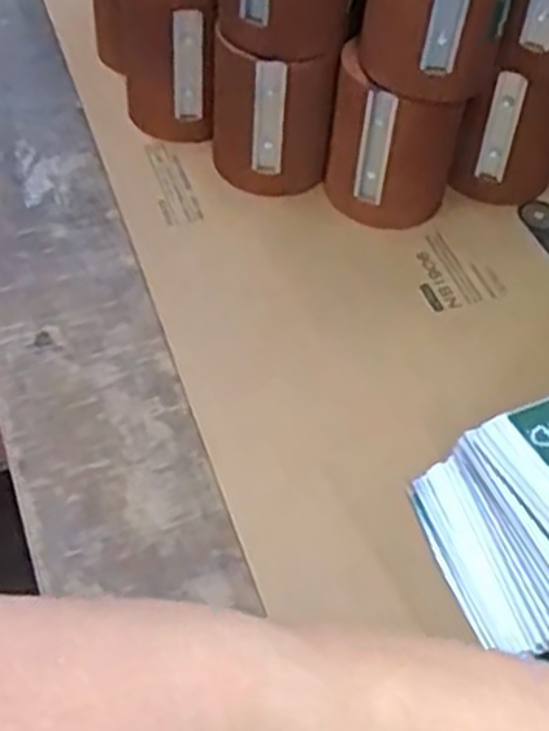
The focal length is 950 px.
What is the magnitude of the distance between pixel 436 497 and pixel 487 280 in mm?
169

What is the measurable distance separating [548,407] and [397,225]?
0.198m

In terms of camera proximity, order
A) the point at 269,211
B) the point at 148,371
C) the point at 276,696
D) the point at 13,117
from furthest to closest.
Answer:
the point at 13,117, the point at 269,211, the point at 148,371, the point at 276,696

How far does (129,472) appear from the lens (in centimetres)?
49.2

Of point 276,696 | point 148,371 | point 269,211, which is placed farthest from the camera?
point 269,211

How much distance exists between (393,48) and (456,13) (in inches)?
1.71

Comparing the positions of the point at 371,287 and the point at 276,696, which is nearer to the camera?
the point at 276,696

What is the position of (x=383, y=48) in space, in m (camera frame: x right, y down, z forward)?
(0.061, -0.179, 0.525)

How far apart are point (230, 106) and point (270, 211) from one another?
0.072 m

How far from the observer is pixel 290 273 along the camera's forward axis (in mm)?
579

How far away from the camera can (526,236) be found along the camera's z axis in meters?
0.617

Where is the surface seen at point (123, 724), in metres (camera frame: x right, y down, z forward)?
(-0.029, 0.069, 0.195)

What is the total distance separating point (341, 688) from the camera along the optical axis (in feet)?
0.718

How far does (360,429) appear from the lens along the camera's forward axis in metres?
0.516

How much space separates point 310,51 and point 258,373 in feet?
0.629

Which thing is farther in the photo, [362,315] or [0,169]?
[0,169]

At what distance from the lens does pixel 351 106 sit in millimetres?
566

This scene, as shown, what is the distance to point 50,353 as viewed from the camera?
54.1cm

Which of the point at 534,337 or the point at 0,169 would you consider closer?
the point at 534,337

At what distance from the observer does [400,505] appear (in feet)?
1.563

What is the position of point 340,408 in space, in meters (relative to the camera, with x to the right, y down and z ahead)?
(0.036, 0.023, 0.527)

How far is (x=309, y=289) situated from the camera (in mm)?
574

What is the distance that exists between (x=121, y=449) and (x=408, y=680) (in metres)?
0.298
